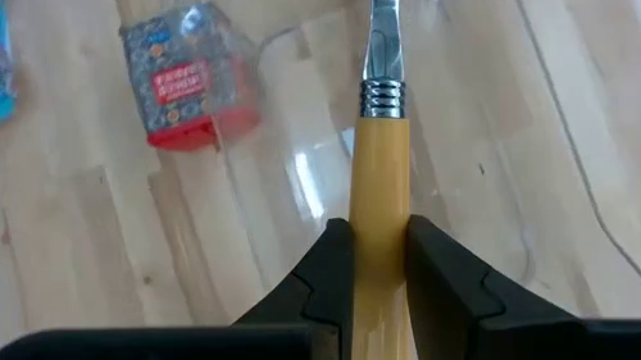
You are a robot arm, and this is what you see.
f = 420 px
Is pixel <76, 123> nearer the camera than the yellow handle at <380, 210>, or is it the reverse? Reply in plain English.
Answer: For pixel <76, 123> versus the yellow handle at <380, 210>, closer to the camera is the yellow handle at <380, 210>.
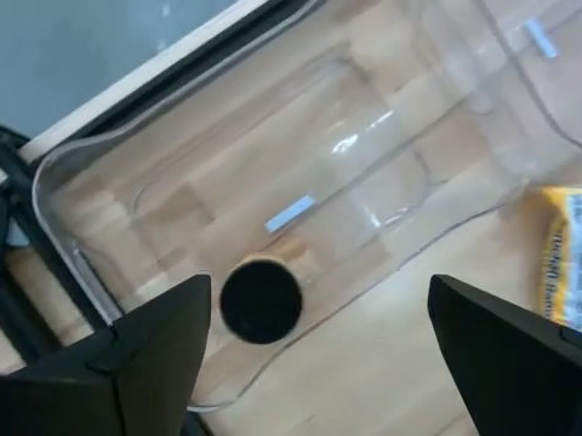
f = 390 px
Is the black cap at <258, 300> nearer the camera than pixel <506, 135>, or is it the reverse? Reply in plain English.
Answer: For the black cap at <258, 300> versus pixel <506, 135>, closer to the camera is the black cap at <258, 300>.
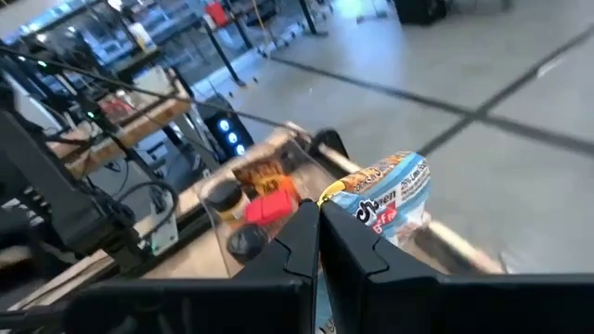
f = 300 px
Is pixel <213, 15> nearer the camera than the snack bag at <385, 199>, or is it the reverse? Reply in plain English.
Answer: For pixel <213, 15> versus the snack bag at <385, 199>, closer to the camera is the snack bag at <385, 199>.
